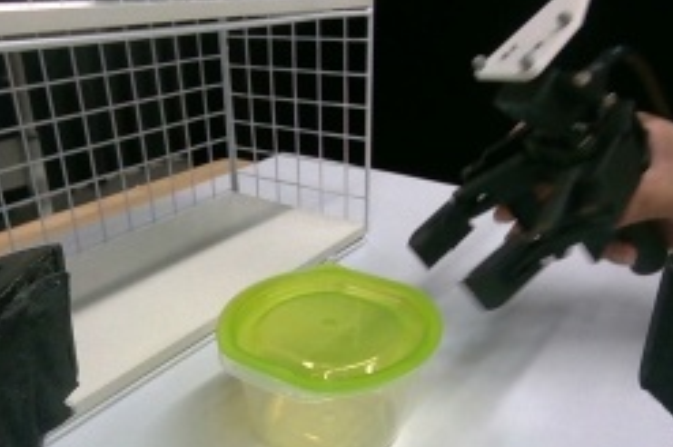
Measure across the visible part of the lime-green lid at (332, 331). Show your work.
Physical span ≈ 10.0 cm
Edges: (231, 303), (426, 357)
Span in the image = √((426 - 231)² + (357 - 303)²) = 202 px
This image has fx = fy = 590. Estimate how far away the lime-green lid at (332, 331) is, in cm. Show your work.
Depth = focal length × physical span / span in the image = 590 × 10.0 / 202 = 29.2 cm
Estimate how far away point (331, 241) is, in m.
0.484
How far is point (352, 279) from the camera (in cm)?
32.4
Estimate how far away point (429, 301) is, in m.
0.298
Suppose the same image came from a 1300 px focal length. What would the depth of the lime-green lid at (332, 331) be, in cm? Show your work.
Depth = focal length × physical span / span in the image = 1300 × 10.0 / 202 = 64.4 cm
